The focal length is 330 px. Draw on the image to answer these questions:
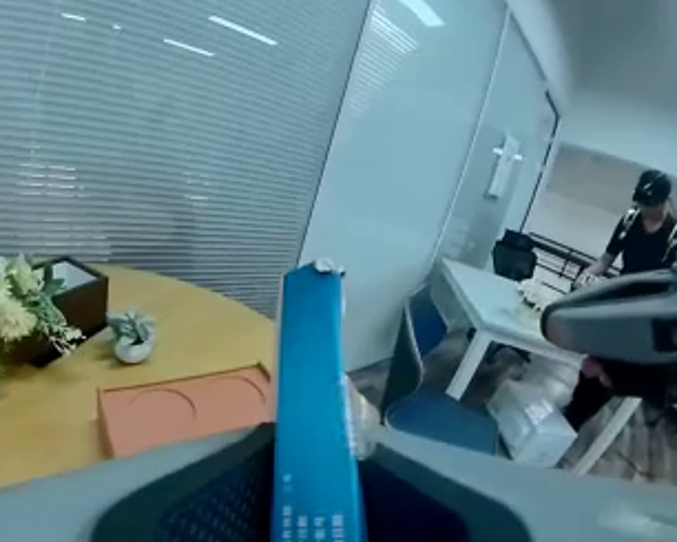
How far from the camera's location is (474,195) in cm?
227.8

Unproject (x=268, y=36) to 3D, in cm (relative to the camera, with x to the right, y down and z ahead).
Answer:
(-19.8, -70.2, 85.7)

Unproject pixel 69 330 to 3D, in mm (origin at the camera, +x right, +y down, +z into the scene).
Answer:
(-351, 82, 359)

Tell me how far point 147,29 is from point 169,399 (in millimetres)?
843

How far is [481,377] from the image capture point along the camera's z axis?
2.362 m

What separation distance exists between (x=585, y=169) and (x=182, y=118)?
467.0 centimetres

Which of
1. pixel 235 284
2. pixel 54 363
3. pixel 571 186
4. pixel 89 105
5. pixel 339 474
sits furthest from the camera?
pixel 571 186

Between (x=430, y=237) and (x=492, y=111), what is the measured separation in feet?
3.143

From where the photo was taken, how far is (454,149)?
72.03 inches

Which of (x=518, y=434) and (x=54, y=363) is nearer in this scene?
(x=54, y=363)

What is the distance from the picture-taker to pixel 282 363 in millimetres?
96

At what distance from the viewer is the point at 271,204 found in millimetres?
1134

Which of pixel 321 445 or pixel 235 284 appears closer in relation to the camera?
pixel 321 445

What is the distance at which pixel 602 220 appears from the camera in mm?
3684

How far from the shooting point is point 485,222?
8.642 ft

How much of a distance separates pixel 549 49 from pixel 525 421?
2879 millimetres

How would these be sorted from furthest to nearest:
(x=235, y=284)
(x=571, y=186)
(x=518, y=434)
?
(x=571, y=186), (x=518, y=434), (x=235, y=284)

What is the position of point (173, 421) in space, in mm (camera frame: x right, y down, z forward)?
(-195, 183, 356)

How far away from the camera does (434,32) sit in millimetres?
1322

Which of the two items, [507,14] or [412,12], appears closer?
[412,12]

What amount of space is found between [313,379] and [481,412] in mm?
1365

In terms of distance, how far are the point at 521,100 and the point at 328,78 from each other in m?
2.014

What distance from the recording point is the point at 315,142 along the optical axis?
115.1 cm
